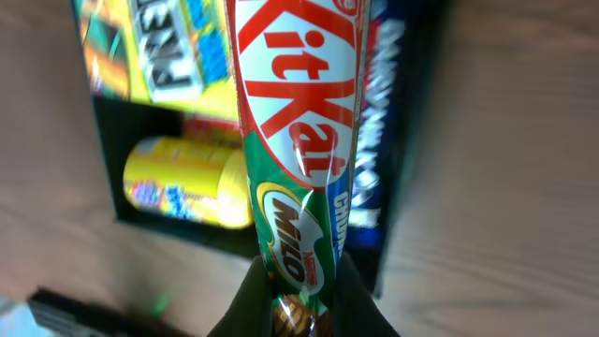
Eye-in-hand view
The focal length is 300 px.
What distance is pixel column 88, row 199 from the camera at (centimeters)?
In camera coordinates, pixel column 88, row 199 has a depth of 35.7 cm.

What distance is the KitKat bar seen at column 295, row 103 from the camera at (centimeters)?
In camera coordinates, the KitKat bar seen at column 295, row 103 has a depth of 5.5 cm.

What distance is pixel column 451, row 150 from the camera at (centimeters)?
In camera coordinates, pixel column 451, row 150 has a depth of 20.9 cm.

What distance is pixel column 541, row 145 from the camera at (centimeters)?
In camera coordinates, pixel column 541, row 145 has a depth of 19.1 cm.

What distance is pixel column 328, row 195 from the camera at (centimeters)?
In camera coordinates, pixel column 328, row 195 has a depth of 6.2 cm.

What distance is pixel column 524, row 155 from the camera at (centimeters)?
In camera coordinates, pixel column 524, row 155 has a depth of 19.6 cm.

